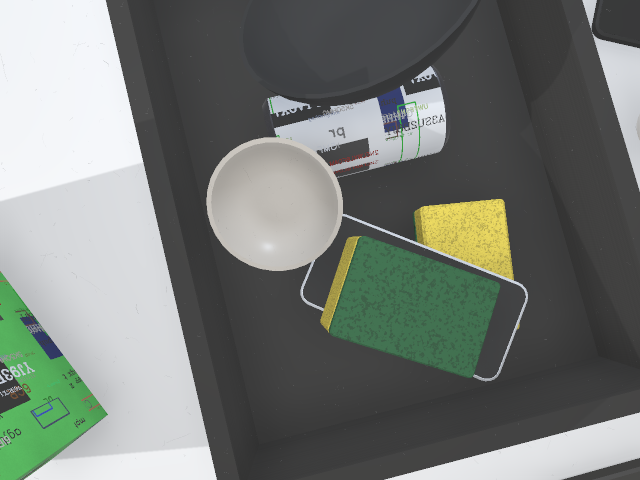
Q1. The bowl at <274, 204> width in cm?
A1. 8.5 centimetres

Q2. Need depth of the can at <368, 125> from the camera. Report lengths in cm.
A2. 28.3 centimetres

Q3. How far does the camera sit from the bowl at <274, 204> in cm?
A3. 29.4 centimetres

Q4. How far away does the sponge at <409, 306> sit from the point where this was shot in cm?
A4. 25.7 centimetres

